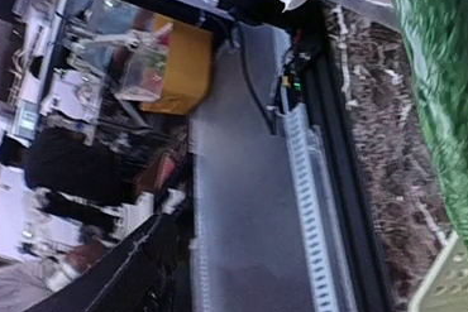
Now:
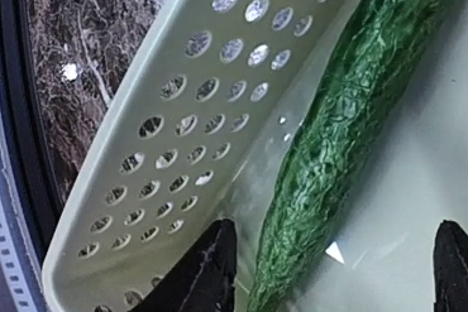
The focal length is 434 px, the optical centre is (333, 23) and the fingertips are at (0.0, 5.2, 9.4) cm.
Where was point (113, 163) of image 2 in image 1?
[459, 242]
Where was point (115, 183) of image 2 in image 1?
[460, 250]
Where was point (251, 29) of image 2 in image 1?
out of view
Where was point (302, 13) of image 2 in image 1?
out of view
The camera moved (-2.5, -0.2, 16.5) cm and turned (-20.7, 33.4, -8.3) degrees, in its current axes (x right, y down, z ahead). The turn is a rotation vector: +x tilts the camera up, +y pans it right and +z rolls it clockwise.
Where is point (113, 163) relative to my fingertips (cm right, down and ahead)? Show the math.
In image 1: (459, 242)
Lens distortion: too large to triangulate
Depth ≈ 11.0 cm
Right of the camera ≈ -6.4 cm
Down from the camera ≈ 4.1 cm
From the fingertips = (right, down, depth) - fingertips = (-6.4, 4.1, 11.0) - (0.0, 5.2, 9.4) = (-6.4, -1.1, 1.6) cm
Between the fingers? no
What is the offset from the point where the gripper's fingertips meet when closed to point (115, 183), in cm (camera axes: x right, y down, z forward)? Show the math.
In image 1: (460, 250)
Lens distortion: too large to triangulate
Depth ≈ 11.5 cm
Right of the camera ≈ -6.7 cm
Down from the camera ≈ 4.9 cm
From the fingertips = (right, down, depth) - fingertips = (-6.7, 4.9, 11.5) - (0.0, 5.2, 9.4) = (-6.7, -0.3, 2.1) cm
Between the fingers? no
